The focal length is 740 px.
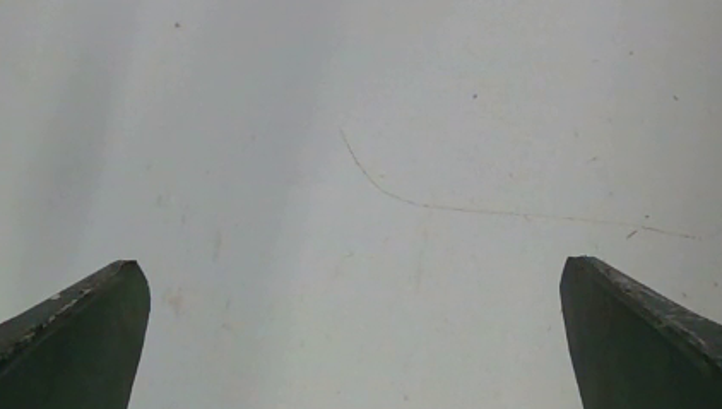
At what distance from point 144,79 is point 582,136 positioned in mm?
204

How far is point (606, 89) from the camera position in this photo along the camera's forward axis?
337 millimetres

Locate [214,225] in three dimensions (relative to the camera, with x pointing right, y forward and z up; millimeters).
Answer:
(-66, 335, -9)

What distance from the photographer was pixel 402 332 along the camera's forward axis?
328 mm

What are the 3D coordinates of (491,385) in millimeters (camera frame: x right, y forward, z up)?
(57, 324, -79)

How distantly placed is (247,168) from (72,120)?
8.5 centimetres

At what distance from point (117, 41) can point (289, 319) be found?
6.03 inches

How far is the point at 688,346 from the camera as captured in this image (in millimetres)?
96

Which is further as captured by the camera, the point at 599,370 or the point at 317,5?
the point at 317,5

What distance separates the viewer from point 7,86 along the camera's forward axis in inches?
13.53

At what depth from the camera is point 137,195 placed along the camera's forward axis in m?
0.337

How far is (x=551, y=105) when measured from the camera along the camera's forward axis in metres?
0.337

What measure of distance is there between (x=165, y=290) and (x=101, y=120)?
8.4 centimetres

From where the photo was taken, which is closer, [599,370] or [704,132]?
[599,370]

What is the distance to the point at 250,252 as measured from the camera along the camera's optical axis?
33.3cm

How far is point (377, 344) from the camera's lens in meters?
0.327

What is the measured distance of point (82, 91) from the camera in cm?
34.2

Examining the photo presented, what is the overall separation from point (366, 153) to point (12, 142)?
0.542ft

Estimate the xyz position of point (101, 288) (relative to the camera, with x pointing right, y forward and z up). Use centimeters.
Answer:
(-4.4, 12.5, -1.4)

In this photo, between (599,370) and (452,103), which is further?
(452,103)

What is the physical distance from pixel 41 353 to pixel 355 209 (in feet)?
0.776
